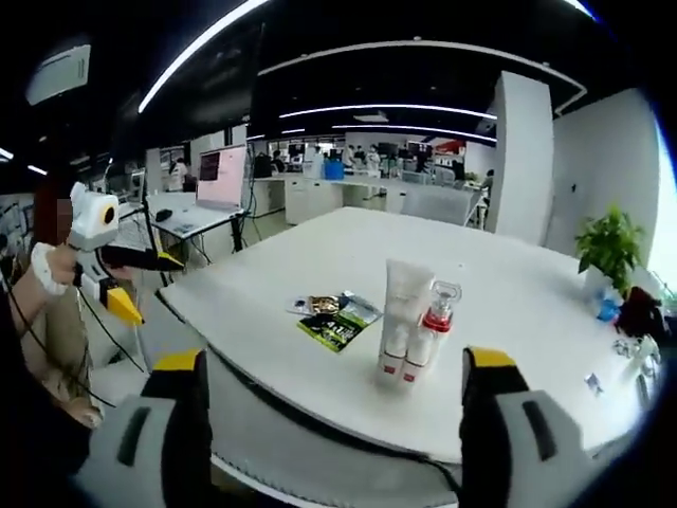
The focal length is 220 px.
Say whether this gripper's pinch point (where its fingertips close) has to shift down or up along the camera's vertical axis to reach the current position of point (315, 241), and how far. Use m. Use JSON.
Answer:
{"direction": "up", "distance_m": 0.097}

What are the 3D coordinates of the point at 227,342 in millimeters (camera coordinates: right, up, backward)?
(-200, -167, -357)

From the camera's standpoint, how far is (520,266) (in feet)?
2.12

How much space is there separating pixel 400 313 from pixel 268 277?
411mm

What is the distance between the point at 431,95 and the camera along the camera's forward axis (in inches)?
126.78

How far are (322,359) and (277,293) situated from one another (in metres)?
0.23

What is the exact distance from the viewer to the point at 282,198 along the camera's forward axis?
3885mm

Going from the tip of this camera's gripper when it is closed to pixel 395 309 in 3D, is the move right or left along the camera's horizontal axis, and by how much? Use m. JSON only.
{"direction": "right", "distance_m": 0.064}

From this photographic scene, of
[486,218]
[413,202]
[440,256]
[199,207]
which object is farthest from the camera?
[486,218]

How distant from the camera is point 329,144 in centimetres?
509.9

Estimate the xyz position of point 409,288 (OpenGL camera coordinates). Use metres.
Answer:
(0.089, -0.042, -0.252)

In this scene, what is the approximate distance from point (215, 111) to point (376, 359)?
0.80 meters

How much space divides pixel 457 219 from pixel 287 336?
1.15m

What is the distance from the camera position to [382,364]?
270 mm

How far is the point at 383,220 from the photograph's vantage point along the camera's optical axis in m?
1.11

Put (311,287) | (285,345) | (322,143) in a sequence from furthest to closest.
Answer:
(322,143), (311,287), (285,345)

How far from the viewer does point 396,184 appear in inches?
108.92

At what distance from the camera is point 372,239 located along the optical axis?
2.817ft

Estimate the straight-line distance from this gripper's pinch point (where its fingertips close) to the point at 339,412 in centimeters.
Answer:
20.1

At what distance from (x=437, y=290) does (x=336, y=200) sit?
2.88 metres

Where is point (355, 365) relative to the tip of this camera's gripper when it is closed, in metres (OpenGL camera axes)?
(0.022, -0.127, -0.198)

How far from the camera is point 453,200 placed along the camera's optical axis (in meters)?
1.20

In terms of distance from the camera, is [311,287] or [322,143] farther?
[322,143]

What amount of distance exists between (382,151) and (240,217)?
192.14 inches

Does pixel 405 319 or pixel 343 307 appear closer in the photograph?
pixel 405 319

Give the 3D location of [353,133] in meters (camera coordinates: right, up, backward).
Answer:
(0.483, 3.074, -5.140)

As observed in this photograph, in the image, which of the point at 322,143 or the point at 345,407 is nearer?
the point at 345,407
